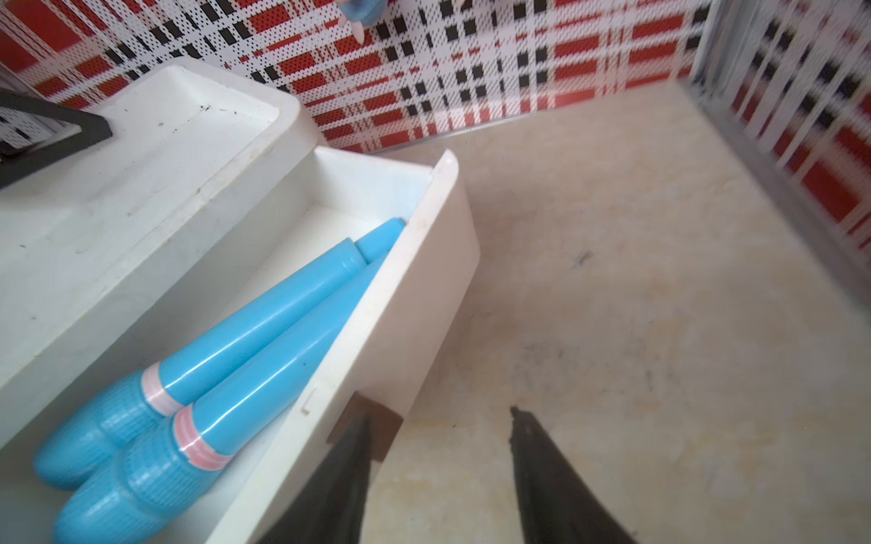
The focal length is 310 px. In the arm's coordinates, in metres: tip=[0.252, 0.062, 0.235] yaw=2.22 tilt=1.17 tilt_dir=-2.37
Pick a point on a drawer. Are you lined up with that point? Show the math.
Drawer: pixel (343, 191)
Spot straight below the gripper: (512, 501)
Gap right in the picture ≈ -0.082 m
Gap up in the picture ≈ 0.169 m
Picture right, in the arm's axes = (cos(yaw), sin(yaw)) = (cos(2.22), sin(2.22)) = (-0.605, 0.797)
Picture up, in the arm's axes = (-sin(yaw), cos(yaw)) = (-0.797, -0.605)
Move = gap right × picture right + gap up × picture up = -0.082 × (-0.605, 0.797) + 0.169 × (-0.797, -0.605) = (-0.085, -0.168) m
New position = tip + move = (0.252, 0.062) + (-0.085, -0.168) = (0.167, -0.106) m
Distance to move = √((-0.085)² + (-0.168)²) = 0.188 m
Lined up (within 0.02 m)? 0.188 ≥ 0.02, so no
